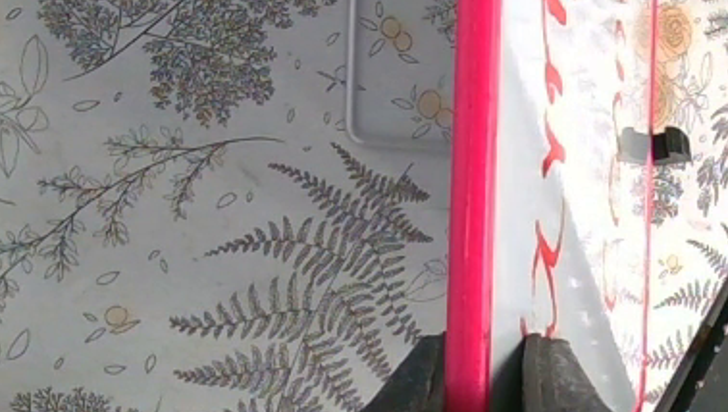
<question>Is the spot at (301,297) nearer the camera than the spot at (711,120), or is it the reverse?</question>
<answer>the spot at (301,297)</answer>
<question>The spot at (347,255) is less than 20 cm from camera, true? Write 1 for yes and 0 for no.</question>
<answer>0</answer>
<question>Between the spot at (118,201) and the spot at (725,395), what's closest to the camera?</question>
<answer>the spot at (118,201)</answer>
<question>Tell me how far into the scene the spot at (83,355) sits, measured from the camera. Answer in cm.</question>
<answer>roughly 31.3 cm</answer>
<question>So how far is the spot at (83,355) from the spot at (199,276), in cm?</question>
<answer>roughly 4.8 cm</answer>
